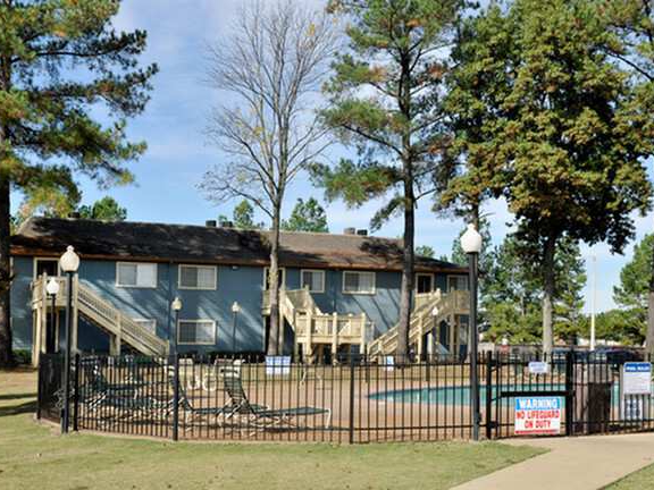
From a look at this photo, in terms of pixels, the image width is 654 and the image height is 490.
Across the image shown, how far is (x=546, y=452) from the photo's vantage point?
11289mm

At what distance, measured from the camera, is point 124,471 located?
9.91 metres

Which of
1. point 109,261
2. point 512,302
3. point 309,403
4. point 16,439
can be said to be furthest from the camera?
point 512,302

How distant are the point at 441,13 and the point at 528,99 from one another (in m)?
5.59

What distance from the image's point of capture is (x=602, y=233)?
36.0 meters

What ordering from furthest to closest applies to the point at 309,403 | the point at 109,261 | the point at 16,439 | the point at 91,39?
1. the point at 109,261
2. the point at 91,39
3. the point at 309,403
4. the point at 16,439

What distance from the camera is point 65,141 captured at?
27225 mm

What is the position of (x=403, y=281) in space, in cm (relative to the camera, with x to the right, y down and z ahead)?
(364, 175, 3522)

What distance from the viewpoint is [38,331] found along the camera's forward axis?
106 ft

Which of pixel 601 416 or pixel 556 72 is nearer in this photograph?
pixel 601 416

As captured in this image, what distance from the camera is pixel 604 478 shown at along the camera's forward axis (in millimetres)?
9423

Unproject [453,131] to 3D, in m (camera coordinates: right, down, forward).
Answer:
(6.33, -5.70, 37.06)

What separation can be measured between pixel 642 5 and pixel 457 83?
28.4 feet

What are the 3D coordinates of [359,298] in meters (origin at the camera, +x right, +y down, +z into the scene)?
(1.81, 3.01, 41.36)

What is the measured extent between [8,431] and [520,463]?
932 centimetres

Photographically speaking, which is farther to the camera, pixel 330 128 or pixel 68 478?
pixel 330 128

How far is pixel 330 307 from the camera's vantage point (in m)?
40.8

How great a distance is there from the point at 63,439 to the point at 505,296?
64.1 m

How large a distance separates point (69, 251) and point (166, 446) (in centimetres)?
485

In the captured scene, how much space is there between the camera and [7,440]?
41.6 ft

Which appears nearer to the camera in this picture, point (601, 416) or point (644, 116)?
point (601, 416)

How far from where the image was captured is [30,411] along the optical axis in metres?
17.3

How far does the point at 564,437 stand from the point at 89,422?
9147 millimetres
